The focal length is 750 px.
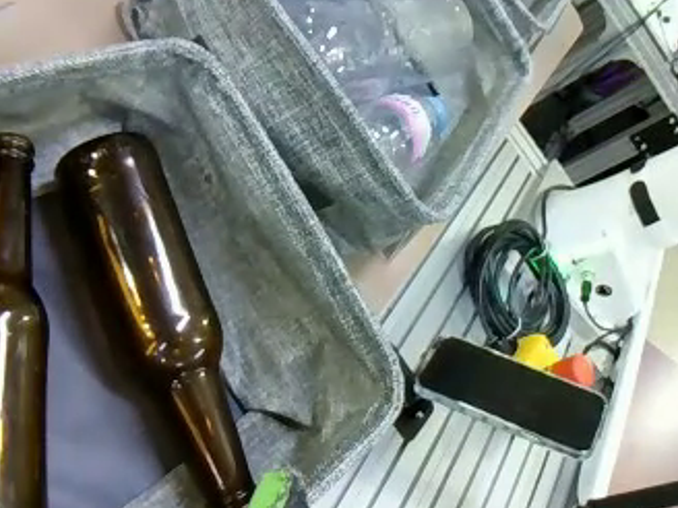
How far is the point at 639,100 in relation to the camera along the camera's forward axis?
215.5 cm

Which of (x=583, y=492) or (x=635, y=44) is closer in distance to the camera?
(x=583, y=492)

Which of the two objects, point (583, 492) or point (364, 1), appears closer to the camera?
point (364, 1)

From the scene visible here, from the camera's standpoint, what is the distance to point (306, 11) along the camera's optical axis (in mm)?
559

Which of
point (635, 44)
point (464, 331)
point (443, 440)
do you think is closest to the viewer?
point (443, 440)

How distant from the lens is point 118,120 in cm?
39.4

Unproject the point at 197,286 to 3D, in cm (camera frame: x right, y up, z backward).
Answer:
(-7.0, -1.6, -36.8)

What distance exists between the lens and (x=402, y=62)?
62.5 centimetres

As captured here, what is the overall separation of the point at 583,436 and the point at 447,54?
35.0 centimetres

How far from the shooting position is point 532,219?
0.967 metres

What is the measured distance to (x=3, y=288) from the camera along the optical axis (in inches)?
11.58

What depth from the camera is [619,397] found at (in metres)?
0.837

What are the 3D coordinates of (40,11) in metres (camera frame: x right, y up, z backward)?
(-0.178, 0.145, -0.407)

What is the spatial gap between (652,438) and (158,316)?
27.01 inches

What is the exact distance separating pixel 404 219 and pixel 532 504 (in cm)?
47.5

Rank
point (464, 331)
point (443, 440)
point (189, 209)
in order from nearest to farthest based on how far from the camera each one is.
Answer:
point (189, 209) → point (443, 440) → point (464, 331)

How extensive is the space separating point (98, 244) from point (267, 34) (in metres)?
0.146

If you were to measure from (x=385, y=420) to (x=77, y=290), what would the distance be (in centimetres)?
17.0

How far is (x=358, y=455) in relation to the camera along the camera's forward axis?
36.2 cm

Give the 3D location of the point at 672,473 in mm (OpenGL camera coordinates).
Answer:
(397, -262, -807)

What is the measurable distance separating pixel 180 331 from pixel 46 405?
76mm

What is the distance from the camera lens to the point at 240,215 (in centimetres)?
39.8

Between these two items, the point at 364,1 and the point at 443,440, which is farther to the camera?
the point at 443,440
